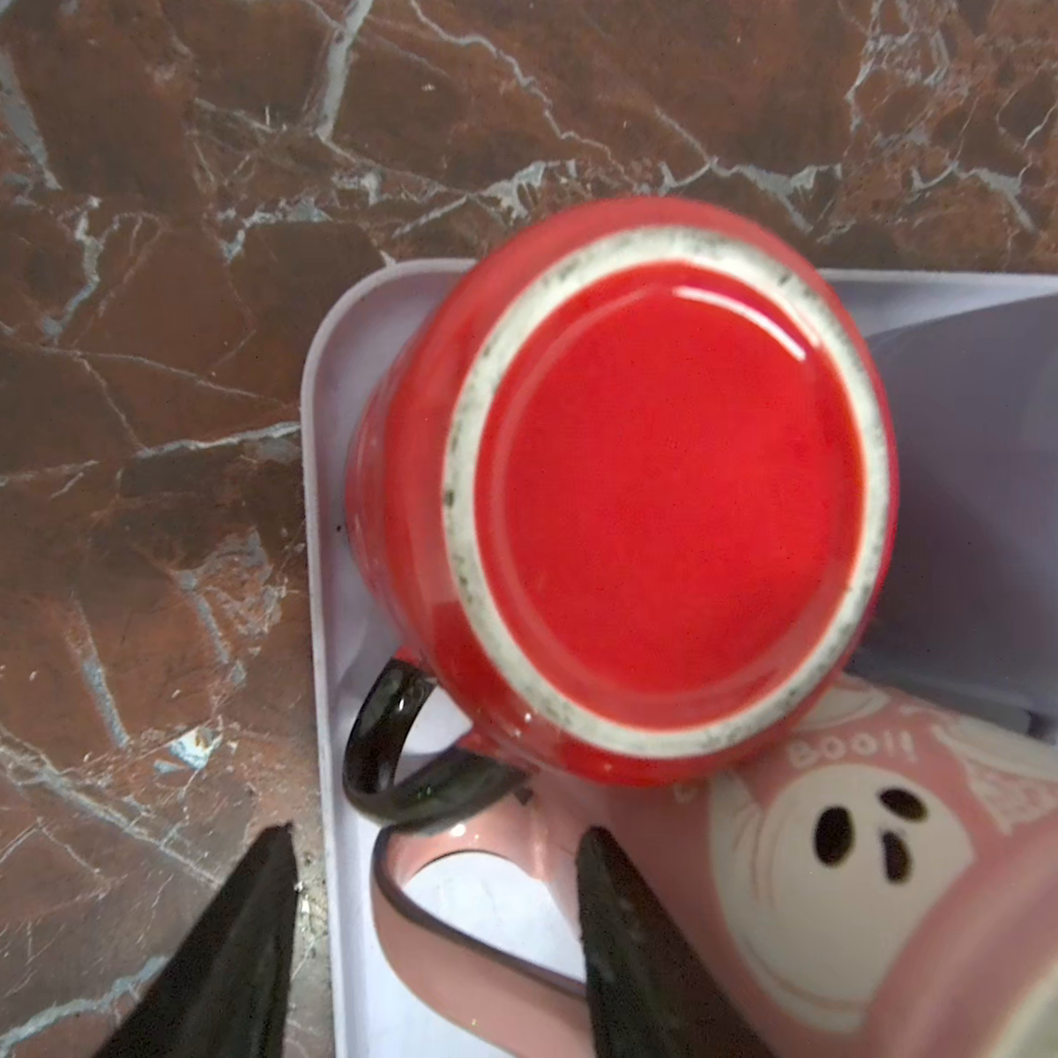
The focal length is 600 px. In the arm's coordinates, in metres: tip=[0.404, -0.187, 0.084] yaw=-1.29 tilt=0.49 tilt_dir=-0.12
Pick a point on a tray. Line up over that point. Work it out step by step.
Tray: pixel (473, 890)
Going straight down, the gripper lands at: (425, 831)
Error right in the picture ≈ 0.025 m
Error up in the picture ≈ -0.049 m
Picture right, in the arm's axes = (cos(yaw), sin(yaw)) = (cos(-1.29), sin(-1.29)) = (0.277, -0.961)
Picture up, in the arm's axes = (-sin(yaw), cos(yaw)) = (0.961, 0.277)
Move = error right · picture right + error up · picture up = 0.025 · (0.277, -0.961) + (-0.049) · (0.961, 0.277) = (-0.040, -0.038) m
New position = tip + move = (0.404, -0.187) + (-0.040, -0.038) = (0.364, -0.225) m
Distance to move = √((-0.040)² + (-0.038)²) = 0.055 m
Lined up already (within 0.02 m)? 0.055 ≥ 0.02, so no
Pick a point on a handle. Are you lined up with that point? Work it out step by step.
Handle: pixel (461, 780)
Going straight down, the gripper lands at: (425, 831)
Error right in the picture ≈ 0.005 m
Error up in the picture ≈ 0.012 m
Picture right, in the arm's axes = (cos(yaw), sin(yaw)) = (cos(-1.29), sin(-1.29)) = (0.277, -0.961)
Picture up, in the arm's axes = (-sin(yaw), cos(yaw)) = (0.961, 0.277)
Move = error right · picture right + error up · picture up = 0.005 · (0.277, -0.961) + 0.012 · (0.961, 0.277) = (0.013, -0.001) m
New position = tip + move = (0.404, -0.187) + (0.013, -0.001) = (0.417, -0.188) m
Distance to move = √(0.013² + (-0.001)²) = 0.013 m
Lined up (within 0.02 m)? 0.013 < 0.02, so yes
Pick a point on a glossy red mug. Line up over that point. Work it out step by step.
Glossy red mug: pixel (620, 460)
Going straight down, the gripper lands at: (425, 831)
Error right in the picture ≈ 0.024 m
Error up in the picture ≈ 0.060 m
Picture right, in the arm's axes = (cos(yaw), sin(yaw)) = (cos(-1.29), sin(-1.29)) = (0.277, -0.961)
Picture up, in the arm's axes = (-sin(yaw), cos(yaw)) = (0.961, 0.277)
Move = error right · picture right + error up · picture up = 0.024 · (0.277, -0.961) + 0.060 · (0.961, 0.277) = (0.064, -0.006) m
New position = tip + move = (0.404, -0.187) + (0.064, -0.006) = (0.468, -0.193) m
Distance to move = √(0.064² + (-0.006)²) = 0.064 m
Lined up already (within 0.02 m)? 0.064 ≥ 0.02, so no
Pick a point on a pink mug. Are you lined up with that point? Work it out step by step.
Pink mug: pixel (926, 887)
Going straight down, the gripper lands at: (425, 831)
Error right in the picture ≈ 0.052 m
Error up in the picture ≈ 0.011 m, after correcting for the viewing angle (in raw pixels, the point is below the landing spot)
Picture right, in the arm's axes = (cos(yaw), sin(yaw)) = (cos(-1.29), sin(-1.29)) = (0.277, -0.961)
Picture up, in the arm's axes = (-sin(yaw), cos(yaw)) = (0.961, 0.277)
Move = error right · picture right + error up · picture up = 0.052 · (0.277, -0.961) + 0.011 · (0.961, 0.277) = (0.025, -0.047) m
New position = tip + move = (0.404, -0.187) + (0.025, -0.047) = (0.429, -0.234) m
Distance to move = √(0.025² + (-0.047)²) = 0.053 m
Lined up (within 0.02 m)? 0.053 ≥ 0.02, so no
